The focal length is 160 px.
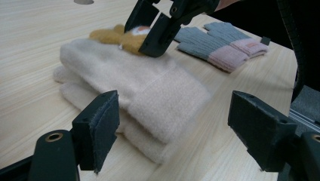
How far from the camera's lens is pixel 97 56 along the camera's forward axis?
0.164 meters

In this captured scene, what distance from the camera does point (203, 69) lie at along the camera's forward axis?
0.288 metres

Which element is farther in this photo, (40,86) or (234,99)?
(40,86)

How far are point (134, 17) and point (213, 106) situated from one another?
0.505 ft

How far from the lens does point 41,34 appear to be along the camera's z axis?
0.290m

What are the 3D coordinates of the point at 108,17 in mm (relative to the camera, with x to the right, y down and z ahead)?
(-118, -169, 378)

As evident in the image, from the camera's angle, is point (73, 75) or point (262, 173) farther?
point (73, 75)

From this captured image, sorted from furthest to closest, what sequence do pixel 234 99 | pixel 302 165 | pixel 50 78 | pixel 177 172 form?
1. pixel 50 78
2. pixel 177 172
3. pixel 234 99
4. pixel 302 165

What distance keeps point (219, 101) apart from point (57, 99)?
215mm

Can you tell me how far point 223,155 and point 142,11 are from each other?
17.6cm

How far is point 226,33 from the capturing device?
386 millimetres

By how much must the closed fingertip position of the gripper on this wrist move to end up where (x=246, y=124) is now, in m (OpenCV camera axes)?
(0.035, 0.012, -0.027)

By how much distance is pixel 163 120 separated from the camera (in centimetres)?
14.0

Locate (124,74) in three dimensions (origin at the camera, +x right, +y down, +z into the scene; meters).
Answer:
(-0.033, -0.014, 0.153)

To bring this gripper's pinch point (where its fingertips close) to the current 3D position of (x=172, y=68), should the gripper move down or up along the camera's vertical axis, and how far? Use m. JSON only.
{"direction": "up", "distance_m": 0.028}

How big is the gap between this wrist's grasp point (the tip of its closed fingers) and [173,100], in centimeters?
3.8

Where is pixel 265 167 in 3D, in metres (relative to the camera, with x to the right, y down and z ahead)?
(0.048, 0.035, 0.073)

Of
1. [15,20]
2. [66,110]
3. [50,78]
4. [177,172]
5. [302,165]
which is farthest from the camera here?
[15,20]

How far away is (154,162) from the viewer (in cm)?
16.2

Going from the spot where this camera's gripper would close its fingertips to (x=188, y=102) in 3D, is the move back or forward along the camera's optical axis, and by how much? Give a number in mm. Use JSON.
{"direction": "forward", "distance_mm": 41}

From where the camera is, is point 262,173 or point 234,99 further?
point 262,173

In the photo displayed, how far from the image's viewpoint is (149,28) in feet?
0.543

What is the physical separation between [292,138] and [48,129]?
0.201 metres

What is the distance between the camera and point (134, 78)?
0.499ft

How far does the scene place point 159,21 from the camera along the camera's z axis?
135 mm

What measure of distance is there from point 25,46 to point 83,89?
15.9 centimetres

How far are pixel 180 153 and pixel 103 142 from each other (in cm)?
11.6
